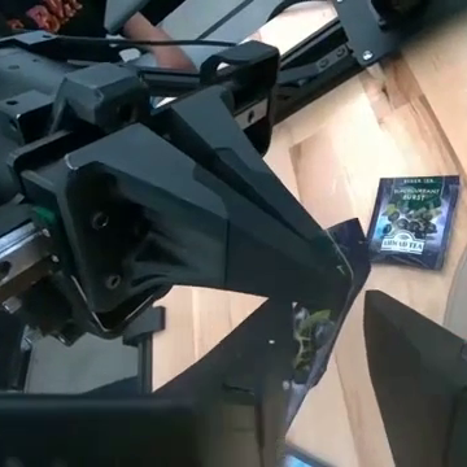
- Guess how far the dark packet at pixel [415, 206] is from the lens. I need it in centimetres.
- Approximately 32.3cm.
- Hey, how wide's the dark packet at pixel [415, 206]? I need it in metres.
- Close to 0.062m.
